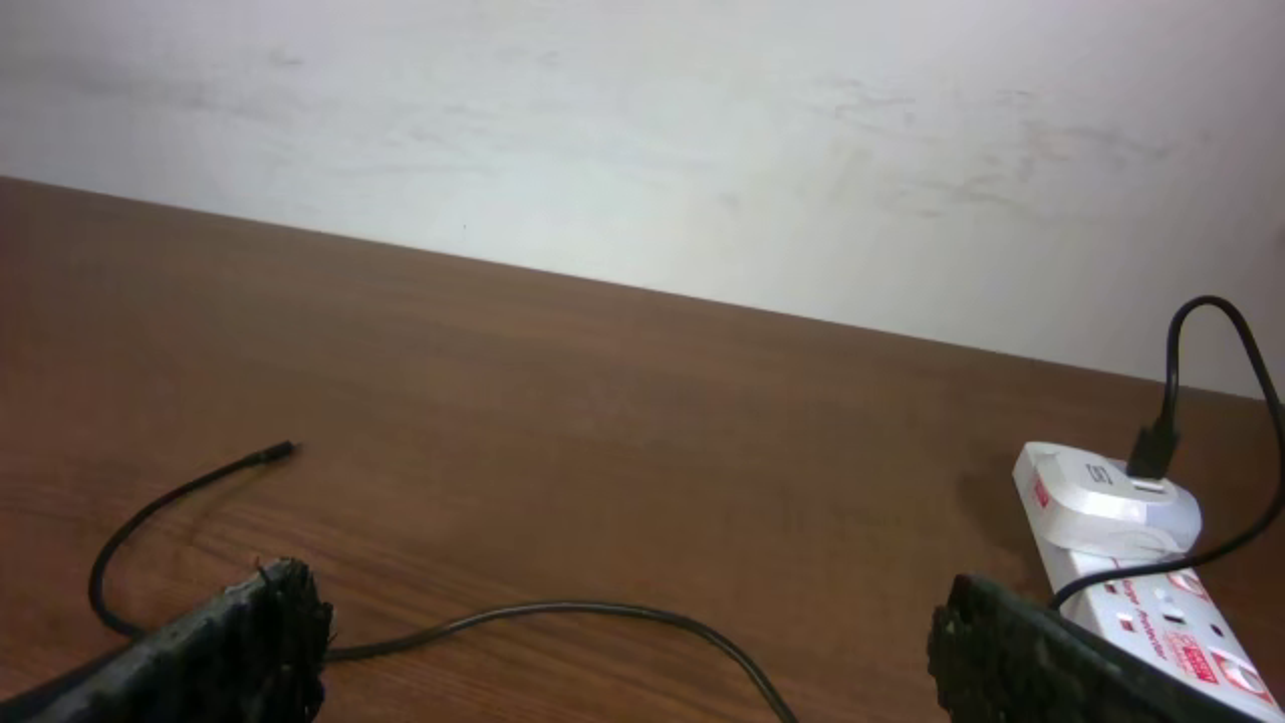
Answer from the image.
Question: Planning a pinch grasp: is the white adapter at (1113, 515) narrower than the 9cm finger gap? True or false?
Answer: True.

